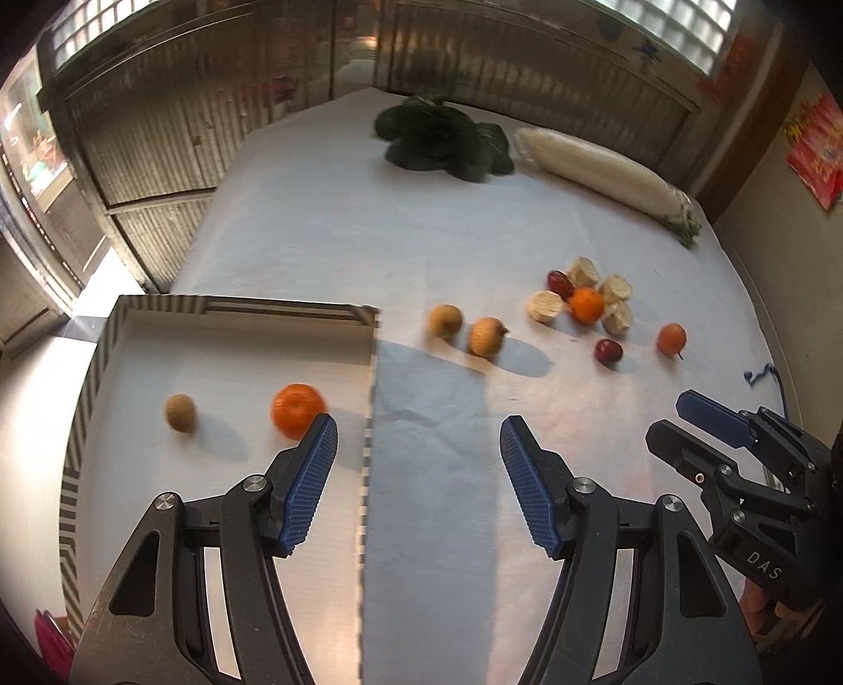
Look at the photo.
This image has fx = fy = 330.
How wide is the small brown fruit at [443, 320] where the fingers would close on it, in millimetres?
24mm
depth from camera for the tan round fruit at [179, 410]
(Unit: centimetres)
16.4cm
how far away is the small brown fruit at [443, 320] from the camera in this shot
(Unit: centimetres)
22.3cm
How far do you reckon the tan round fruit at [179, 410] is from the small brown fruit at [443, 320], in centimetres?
18.9cm
